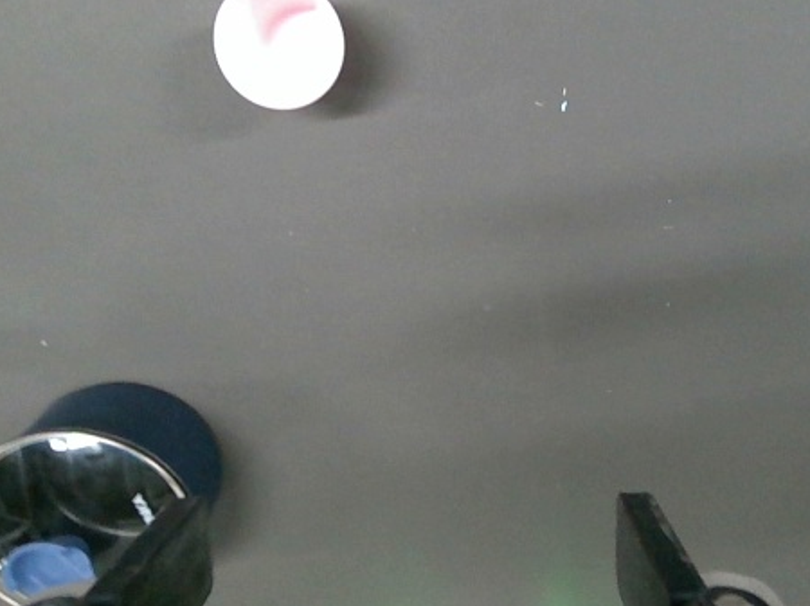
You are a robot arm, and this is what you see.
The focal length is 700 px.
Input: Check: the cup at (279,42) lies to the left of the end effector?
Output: Yes.
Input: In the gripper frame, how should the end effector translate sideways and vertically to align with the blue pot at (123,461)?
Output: To center the blue pot at (123,461) on the tool axis, the gripper moves 9.2 inches to the left and 3.9 inches down.
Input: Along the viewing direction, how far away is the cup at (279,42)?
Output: The cup at (279,42) sits about 19.2 inches away.
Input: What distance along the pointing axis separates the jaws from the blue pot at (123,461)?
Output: That'd be 12.9 inches.
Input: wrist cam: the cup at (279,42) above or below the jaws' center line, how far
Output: Should be 7.8 inches up.
